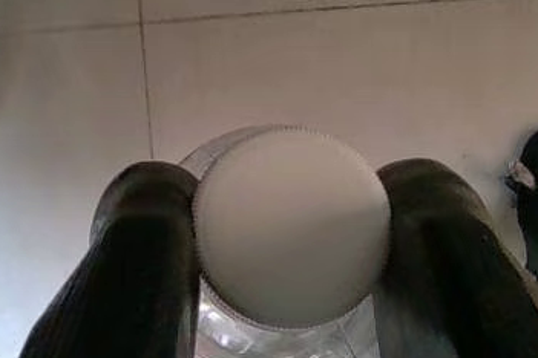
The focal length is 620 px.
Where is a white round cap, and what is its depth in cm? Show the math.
Pixel: (290, 205)
Edges: (291, 129), (291, 326)
Size in pixels = 326 − 129 = 197 px
Physical size ≈ 2.7 cm
Distance from the camera = focal length × physical size ÷ size in pixels = 620 × 2.7 ÷ 197 = 8.5 cm
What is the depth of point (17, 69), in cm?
61.1
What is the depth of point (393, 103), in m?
0.607
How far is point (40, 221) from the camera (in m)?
0.635
